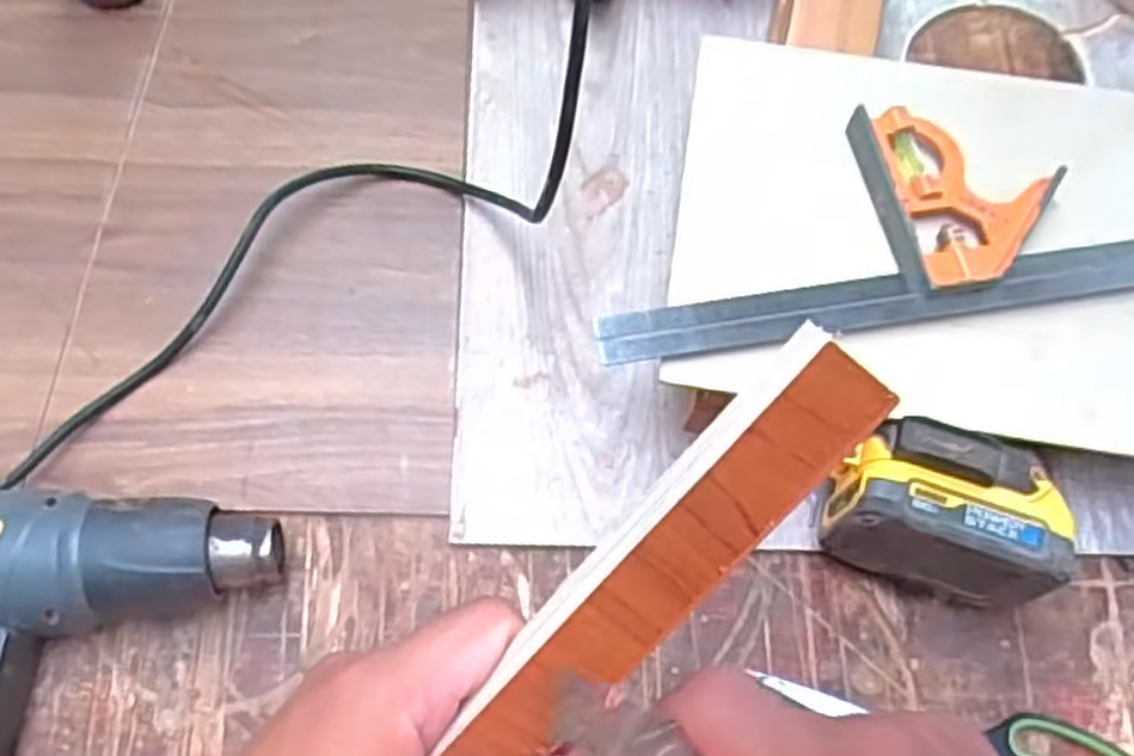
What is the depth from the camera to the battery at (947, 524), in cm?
45.5
